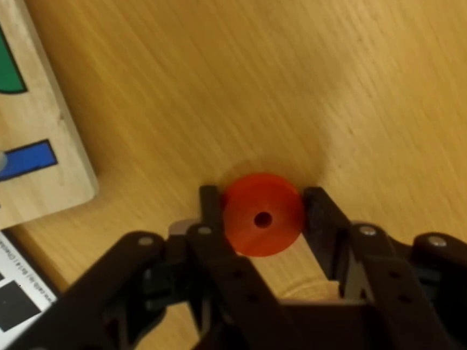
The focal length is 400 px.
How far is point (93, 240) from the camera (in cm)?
17.3
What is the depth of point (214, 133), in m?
0.159
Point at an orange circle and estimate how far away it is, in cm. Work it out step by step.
Position in the image: (260, 200)
Edge pixels: (259, 174), (268, 255)
Size in pixels = sqrt((268 - 259)^2 + (255 - 174)^2) = 81 px
Real size ≈ 3.5 cm
Distance from the camera = focal length * real size / size in pixels = 400 * 3.5 / 81 = 17.3 cm
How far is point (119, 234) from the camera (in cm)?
17.3
